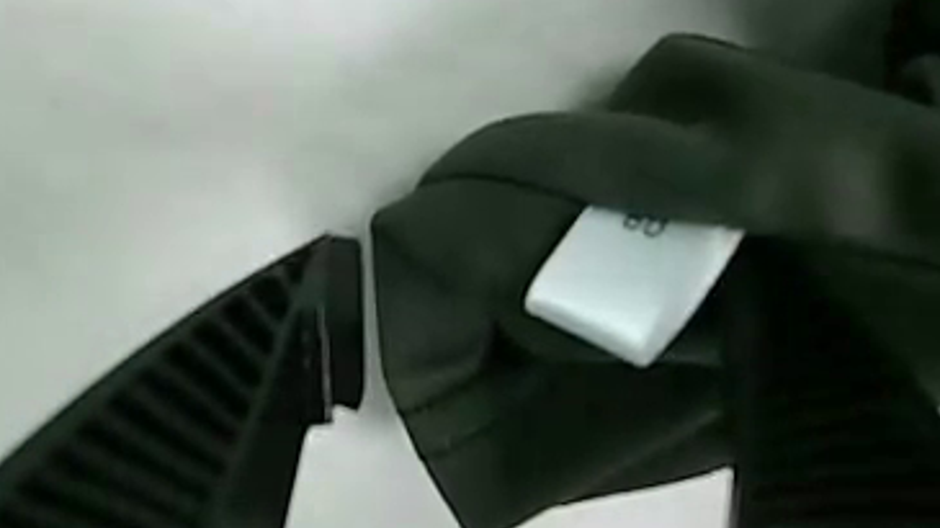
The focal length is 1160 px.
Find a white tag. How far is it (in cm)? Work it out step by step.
Pixel: (627, 271)
Opposite edges: (562, 237), (698, 305)
Size in the image = sqrt((698 - 562)**2 + (305 - 237)**2) = 152 px
Physical size ~ 1.5 cm
Distance = focal length * physical size / size in the image = 1160 * 1.5 / 152 = 11.4 cm
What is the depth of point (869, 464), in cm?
9.1
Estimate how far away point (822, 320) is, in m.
0.109
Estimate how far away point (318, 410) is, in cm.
12.3
